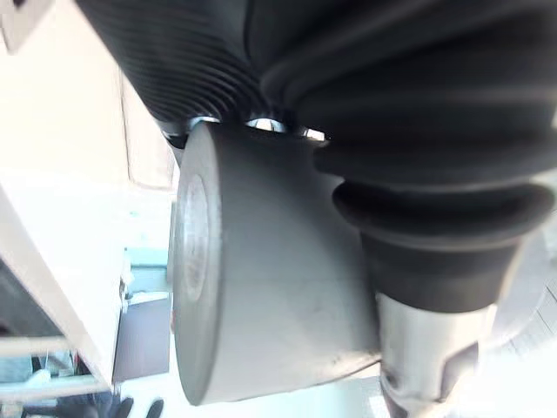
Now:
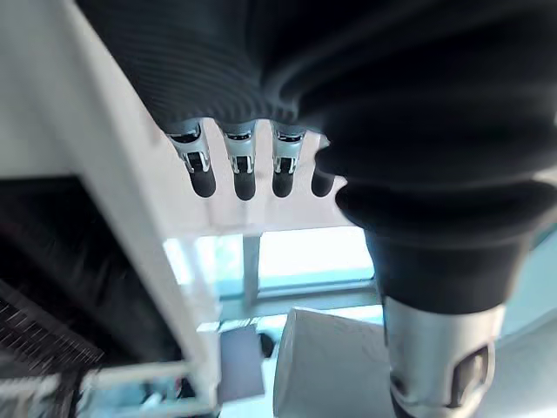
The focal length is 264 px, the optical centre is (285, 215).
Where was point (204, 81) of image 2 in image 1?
on the gripper
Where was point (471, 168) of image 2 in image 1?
on the gripper
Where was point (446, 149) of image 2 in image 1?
on the gripper
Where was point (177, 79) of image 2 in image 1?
on the gripper
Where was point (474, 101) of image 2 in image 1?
on the gripper
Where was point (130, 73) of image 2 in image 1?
on the gripper
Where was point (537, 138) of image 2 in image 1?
on the gripper
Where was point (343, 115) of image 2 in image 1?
on the gripper
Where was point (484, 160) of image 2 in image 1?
on the gripper
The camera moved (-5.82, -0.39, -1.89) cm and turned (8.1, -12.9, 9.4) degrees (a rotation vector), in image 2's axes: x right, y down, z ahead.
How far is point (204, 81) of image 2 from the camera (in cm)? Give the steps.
In image 1: it moves with the camera, so can't triangulate
Estimated depth ≈ 7.4 cm
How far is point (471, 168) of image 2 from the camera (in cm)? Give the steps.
In image 1: it moves with the camera, so can't triangulate
Estimated depth ≈ 4.9 cm
